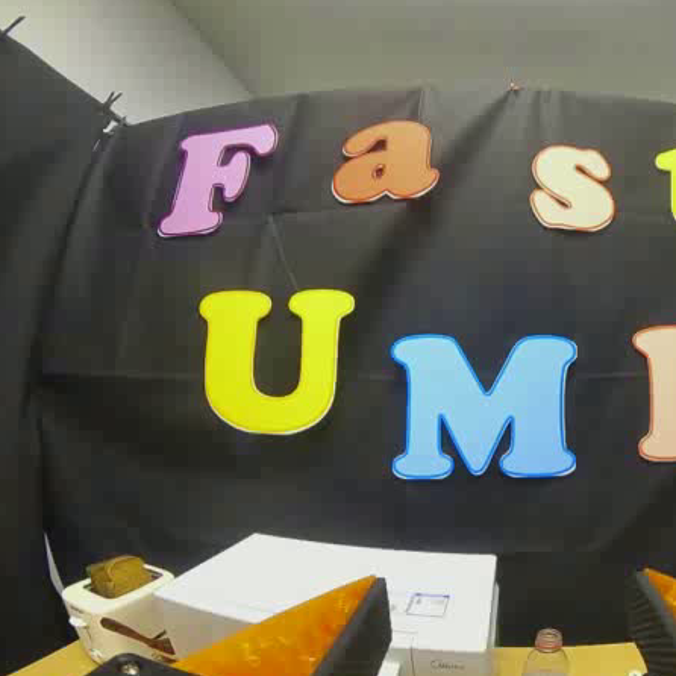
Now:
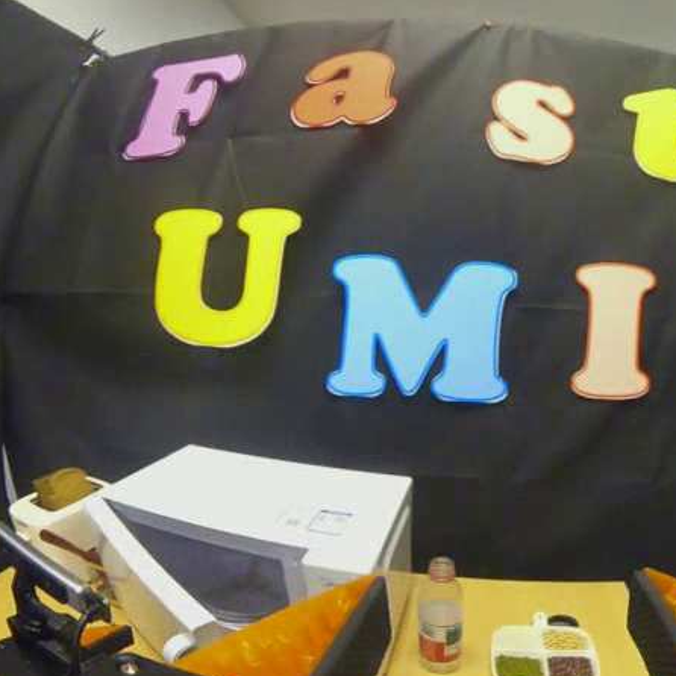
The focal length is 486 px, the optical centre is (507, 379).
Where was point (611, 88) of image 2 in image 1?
[641, 147]
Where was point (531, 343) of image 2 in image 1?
[596, 413]
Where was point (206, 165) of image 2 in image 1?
[249, 244]
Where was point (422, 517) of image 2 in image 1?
[505, 592]
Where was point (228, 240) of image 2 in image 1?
[279, 323]
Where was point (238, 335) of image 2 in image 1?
[298, 422]
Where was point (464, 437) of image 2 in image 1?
[537, 511]
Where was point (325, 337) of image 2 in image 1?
[388, 420]
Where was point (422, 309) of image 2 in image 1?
[485, 387]
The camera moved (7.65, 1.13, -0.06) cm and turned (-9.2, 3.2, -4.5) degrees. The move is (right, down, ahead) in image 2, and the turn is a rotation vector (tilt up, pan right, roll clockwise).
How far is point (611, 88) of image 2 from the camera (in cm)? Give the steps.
Same point in image 1: (641, 147)
Lens distortion: too large to triangulate
Depth ≈ 91.2 cm
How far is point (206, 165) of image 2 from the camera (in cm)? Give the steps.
Same point in image 1: (249, 244)
Lens distortion: too large to triangulate
Depth ≈ 78.3 cm
